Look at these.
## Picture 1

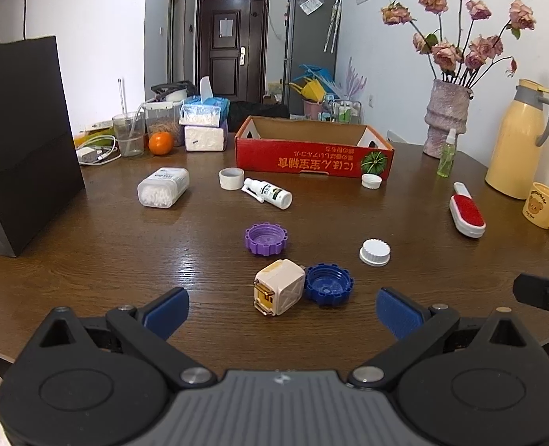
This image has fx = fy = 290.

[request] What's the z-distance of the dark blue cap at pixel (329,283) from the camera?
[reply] 32.2 cm.
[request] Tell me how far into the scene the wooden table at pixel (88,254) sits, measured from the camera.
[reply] 34.6 cm.
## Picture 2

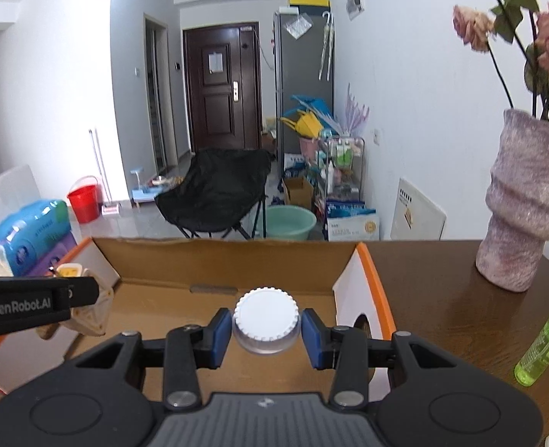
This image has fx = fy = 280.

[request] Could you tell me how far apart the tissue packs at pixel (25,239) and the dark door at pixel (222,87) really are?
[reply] 433.0 cm.
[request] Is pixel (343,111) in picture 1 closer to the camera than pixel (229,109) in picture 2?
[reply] Yes.
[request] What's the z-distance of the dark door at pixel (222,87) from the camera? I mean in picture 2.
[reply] 398.1 cm.
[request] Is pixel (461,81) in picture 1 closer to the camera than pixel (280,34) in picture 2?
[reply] Yes.
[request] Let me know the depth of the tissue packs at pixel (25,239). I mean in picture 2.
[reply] 24.0 cm.
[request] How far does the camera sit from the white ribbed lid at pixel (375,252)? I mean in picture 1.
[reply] 35.6 cm.
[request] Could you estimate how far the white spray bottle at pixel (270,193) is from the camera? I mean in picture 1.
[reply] 46.7 cm.
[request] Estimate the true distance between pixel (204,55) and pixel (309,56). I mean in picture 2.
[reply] 219.5 cm.
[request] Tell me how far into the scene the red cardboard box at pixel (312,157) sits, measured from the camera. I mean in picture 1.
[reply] 57.3 cm.
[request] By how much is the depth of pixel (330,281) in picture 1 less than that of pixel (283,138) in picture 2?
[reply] 239.2 cm.
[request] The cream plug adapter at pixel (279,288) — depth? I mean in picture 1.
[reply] 26.8 cm.
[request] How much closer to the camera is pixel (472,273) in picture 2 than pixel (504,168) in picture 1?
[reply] 23.3 cm.
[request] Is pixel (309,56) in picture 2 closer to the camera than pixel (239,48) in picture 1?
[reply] Yes.
